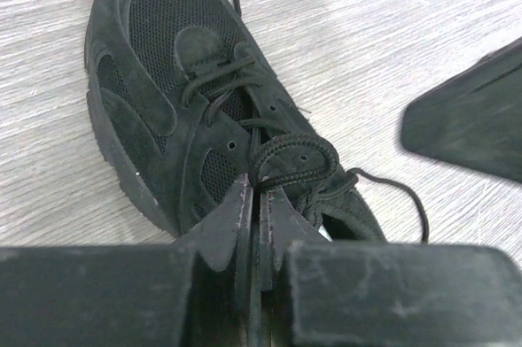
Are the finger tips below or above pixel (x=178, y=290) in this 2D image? The finger tips appear above pixel (x=178, y=290) in the 2D image.
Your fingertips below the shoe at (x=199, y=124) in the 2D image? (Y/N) Y.
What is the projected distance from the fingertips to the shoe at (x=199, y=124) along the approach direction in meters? Close to 0.042 m.
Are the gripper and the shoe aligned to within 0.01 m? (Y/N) N
